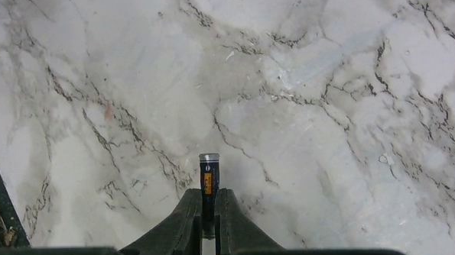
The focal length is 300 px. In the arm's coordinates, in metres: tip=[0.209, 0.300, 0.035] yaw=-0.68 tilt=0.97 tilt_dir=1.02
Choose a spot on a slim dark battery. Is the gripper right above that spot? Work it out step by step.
Slim dark battery: at (209, 159)
Going straight down, the gripper lands at: (220, 195)
Error right in the image ≈ 0.001 m
Error up in the image ≈ 0.018 m
Image right, in the arm's axes = (cos(yaw), sin(yaw)) = (cos(-0.68), sin(-0.68)) = (0.778, -0.629)
Image up, in the arm's axes = (-sin(yaw), cos(yaw)) = (0.629, 0.778)
Move = error right · image right + error up · image up = 0.001 · (0.778, -0.629) + 0.018 · (0.629, 0.778) = (0.012, 0.013) m
New position = tip + move = (0.209, 0.300) + (0.012, 0.013) = (0.221, 0.313) m
Distance to move = √(0.012² + 0.013²) = 0.018 m
Lined up (within 0.02 m)? 0.018 < 0.02, so yes
